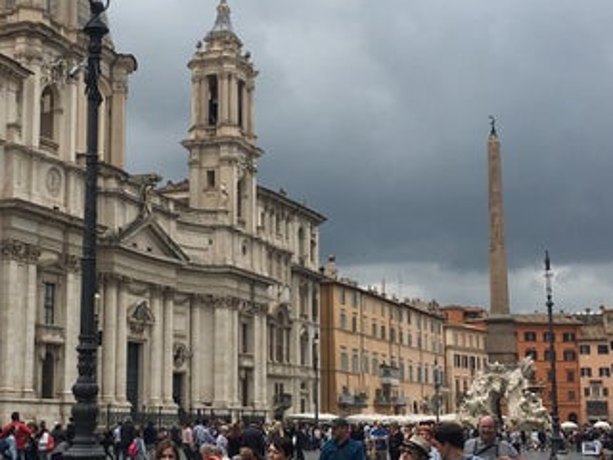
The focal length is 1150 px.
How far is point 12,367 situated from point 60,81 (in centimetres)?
1236

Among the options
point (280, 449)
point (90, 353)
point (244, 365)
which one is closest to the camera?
point (280, 449)

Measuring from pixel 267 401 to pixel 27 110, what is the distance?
26296 mm

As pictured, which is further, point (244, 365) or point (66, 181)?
point (244, 365)

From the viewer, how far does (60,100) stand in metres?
47.0

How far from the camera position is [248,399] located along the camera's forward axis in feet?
205

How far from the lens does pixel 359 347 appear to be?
8019 centimetres

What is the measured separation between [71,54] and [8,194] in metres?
8.16

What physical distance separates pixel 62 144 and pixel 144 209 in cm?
728

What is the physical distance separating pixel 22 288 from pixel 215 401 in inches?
712

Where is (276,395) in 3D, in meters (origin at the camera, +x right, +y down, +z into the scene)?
(-1.73, 9.59, 66.94)

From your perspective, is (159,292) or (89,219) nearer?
(89,219)

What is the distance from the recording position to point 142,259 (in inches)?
2055

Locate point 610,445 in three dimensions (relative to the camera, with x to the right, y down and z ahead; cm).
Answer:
(1316, 941, 5214)

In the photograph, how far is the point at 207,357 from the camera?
5875 cm

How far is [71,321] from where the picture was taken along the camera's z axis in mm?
46030

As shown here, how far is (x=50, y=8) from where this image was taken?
4834 cm

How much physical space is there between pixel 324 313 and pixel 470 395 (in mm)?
32265

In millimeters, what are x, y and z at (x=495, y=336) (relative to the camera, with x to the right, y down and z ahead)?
(7239, 4114, 45706)

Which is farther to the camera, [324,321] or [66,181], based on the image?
[324,321]

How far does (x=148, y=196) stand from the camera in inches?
2116

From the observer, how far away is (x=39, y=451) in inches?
1168

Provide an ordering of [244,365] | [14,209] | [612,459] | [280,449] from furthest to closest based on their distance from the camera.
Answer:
[244,365] > [612,459] > [14,209] > [280,449]
